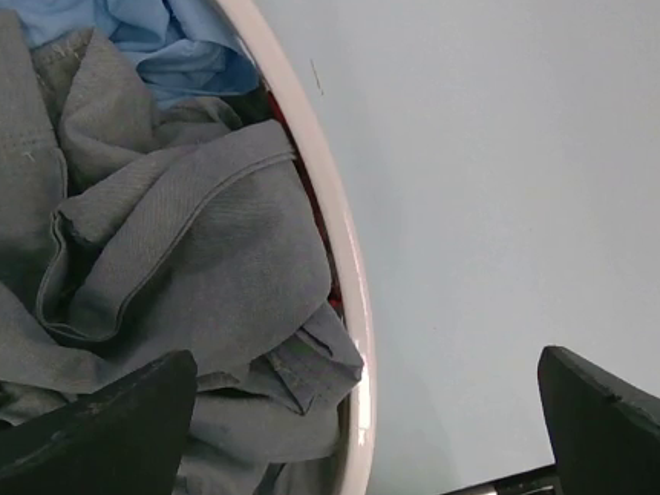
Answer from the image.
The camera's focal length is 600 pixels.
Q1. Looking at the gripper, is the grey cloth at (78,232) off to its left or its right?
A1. Confirmed: left.

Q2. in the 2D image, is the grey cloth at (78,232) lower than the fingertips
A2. No.

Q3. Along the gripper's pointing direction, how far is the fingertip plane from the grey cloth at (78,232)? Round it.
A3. The grey cloth at (78,232): 8 centimeters.

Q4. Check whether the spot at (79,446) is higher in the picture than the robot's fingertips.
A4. No.

